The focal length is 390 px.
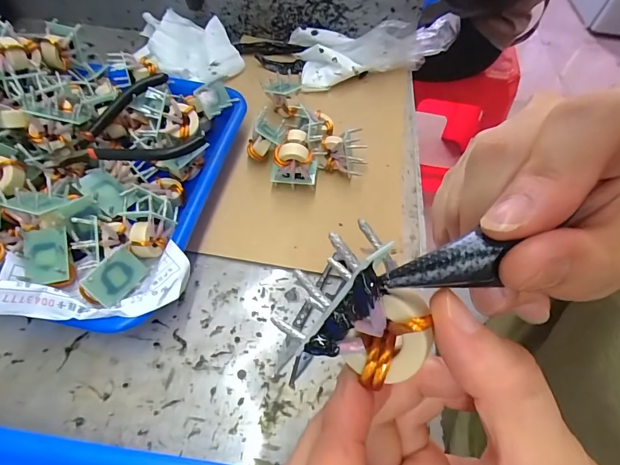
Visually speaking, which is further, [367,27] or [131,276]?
[367,27]

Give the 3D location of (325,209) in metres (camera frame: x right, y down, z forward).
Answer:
(0.014, -0.020, 0.335)

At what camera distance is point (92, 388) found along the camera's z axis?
9.76 inches

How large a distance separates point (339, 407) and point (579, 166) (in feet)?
0.294

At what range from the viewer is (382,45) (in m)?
0.408

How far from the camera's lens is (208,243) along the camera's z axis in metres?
0.308

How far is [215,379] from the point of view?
0.254 metres

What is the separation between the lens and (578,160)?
0.323 ft

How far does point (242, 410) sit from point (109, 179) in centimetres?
20.1

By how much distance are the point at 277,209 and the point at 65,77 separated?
0.755 feet

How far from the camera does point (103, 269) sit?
0.257 m

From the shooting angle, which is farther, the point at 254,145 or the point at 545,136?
the point at 254,145

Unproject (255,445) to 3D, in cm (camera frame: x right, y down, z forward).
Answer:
(-3.3, 13.0, 23.6)

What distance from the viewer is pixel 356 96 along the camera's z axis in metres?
0.436

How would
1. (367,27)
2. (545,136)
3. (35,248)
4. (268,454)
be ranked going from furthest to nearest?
(367,27), (35,248), (268,454), (545,136)

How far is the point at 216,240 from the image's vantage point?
0.310m

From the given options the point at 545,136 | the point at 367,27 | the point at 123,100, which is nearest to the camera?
the point at 545,136

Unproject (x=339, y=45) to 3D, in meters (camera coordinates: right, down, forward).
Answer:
(0.032, -0.207, 0.426)

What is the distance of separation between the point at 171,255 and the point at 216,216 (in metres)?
0.073

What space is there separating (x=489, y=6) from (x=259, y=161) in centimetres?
61.0

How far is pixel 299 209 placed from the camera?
1.094 ft

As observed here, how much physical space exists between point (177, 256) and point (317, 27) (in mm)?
316
